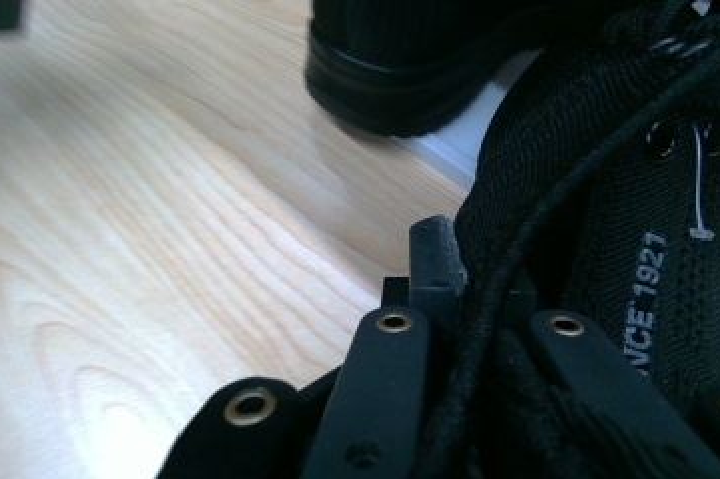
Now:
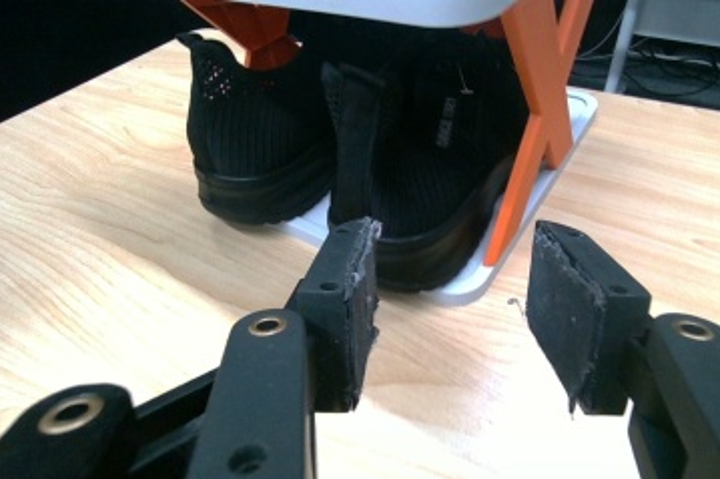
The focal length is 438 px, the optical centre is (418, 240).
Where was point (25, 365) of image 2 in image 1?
[73, 266]
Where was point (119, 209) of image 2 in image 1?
[187, 70]
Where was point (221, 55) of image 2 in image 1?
out of view
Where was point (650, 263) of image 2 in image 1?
out of view
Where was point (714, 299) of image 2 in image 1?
out of view
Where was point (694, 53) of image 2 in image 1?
out of view
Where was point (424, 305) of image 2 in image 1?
hidden
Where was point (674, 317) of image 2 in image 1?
on the gripper
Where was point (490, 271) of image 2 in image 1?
hidden
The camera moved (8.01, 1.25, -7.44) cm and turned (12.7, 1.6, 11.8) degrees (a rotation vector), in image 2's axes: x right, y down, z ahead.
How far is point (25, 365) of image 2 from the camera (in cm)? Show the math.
Match in image 1: (73, 266)
Lens distortion: small
Corrected for the turn = (73, 266) rotated by (-12.7, -1.6, -11.8) degrees = (56, 446)
Parallax in y = 446 − 365 = 81 px
Pixels from centre = 446 − 240 = 206 px
Depth = (focal length × move down − pixels from centre × move ahead) / parallax = (438 × 1.25 − 206 × (-7.44)) / 81 = (547.5 − (-1532.64)) / 81 = 2080.14 / 81 = 25.7 cm
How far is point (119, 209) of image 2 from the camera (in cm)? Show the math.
Match in image 1: (187, 70)
Lens distortion: small
Corrected for the turn = (187, 70) rotated by (-12.7, -1.6, -11.8) degrees = (163, 221)
Parallax in x = 163 − 119 = 44 px
Pixels from centre = 163 − 418 = -255 px
Depth = (focal length × move right − pixels from centre × move ahead) / parallax = (438 × 8.01 − (-255) × (-7.44)) / 44 = (3508.38 − 1897.2) / 44 = 1611.18 / 44 = 36.6 cm
